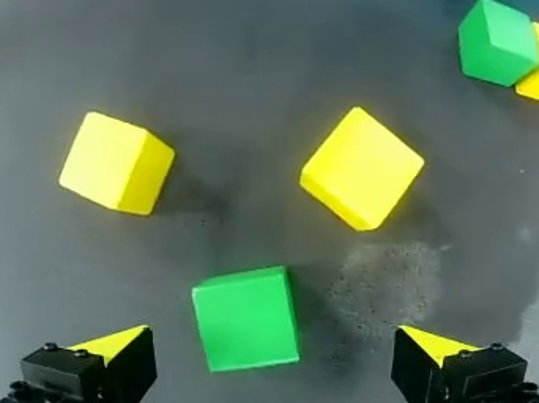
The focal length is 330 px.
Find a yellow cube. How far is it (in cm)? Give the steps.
Pixel: (361, 170)
Opposite edges: (325, 142), (398, 200)
Size in the image = √((398 − 325)² + (200 − 142)²) = 93 px
Physical size ≈ 2.9 cm
Depth = focal length × physical size ÷ size in the image = 330 × 2.9 ÷ 93 = 10.3 cm
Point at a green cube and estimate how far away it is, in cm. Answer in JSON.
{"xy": [246, 320], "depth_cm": 9.3}
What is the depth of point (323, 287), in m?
0.125
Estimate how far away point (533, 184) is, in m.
0.124
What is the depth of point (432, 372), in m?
0.080
